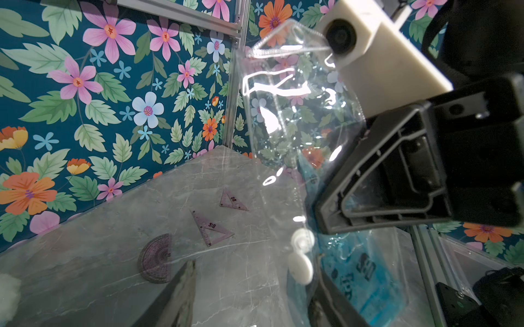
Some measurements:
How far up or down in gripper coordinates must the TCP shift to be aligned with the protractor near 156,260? 0.229 meters down.
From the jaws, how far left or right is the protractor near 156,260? 0.189 meters to the left.
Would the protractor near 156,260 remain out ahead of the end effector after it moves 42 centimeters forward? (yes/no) No.
